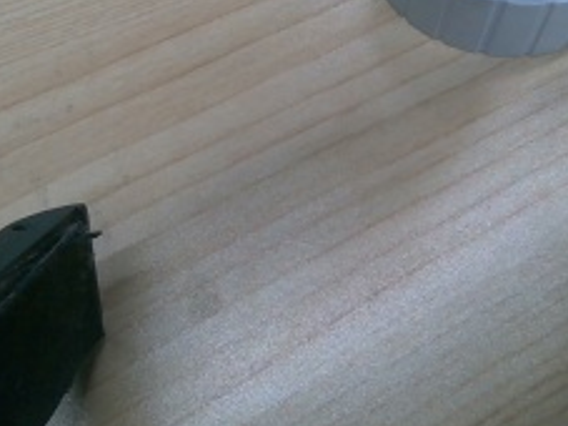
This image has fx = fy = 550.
### how much further is pixel (166,71) than pixel (414,294) from the cam
A) 5.0 cm
B) 2.3 cm
C) 1.1 cm
D) 10.7 cm
B

### is pixel (233,174) further away than 21 cm from cam
A) Yes
B) No
B

### What's the camera's distance to pixel (441,174)?
A) 5.7 cm
B) 10.7 cm
B

### Find the depth of pixel (559,216).
A) 5.7 cm
B) 18.3 cm
C) 10.2 cm
C

### how far away is pixel (459,201) from the camera in this shot
A) 21.1 cm
B) 10.4 cm
C) 30.0 cm
D) 14.8 cm
B

### Estimate the camera's range to pixel (481,334).
A) 9.3 cm
B) 19.4 cm
A

